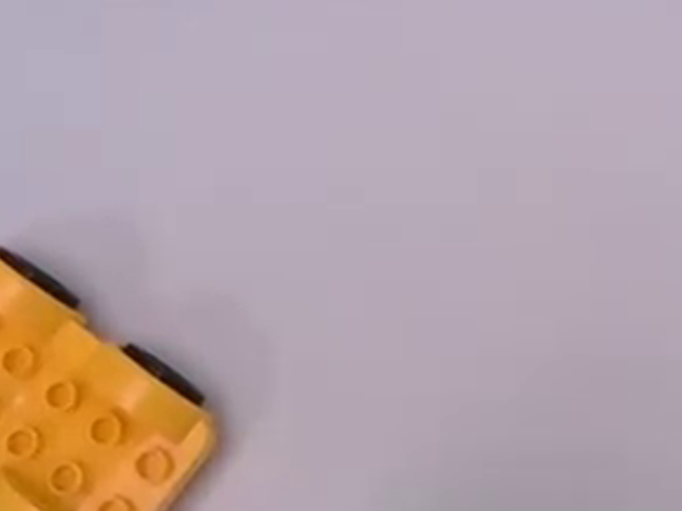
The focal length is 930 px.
Q: Give me the range from the camera to point (238, 333). [inches] Round it. Digits only.
A: 11
Q: How long would a straight line from point (123, 505) to point (483, 144) be? [inches] Round it. Digits only.
A: 6
Q: Give an estimate of the distance between point (241, 20) and point (238, 333). [inches] Round it. Digits only.
A: 4
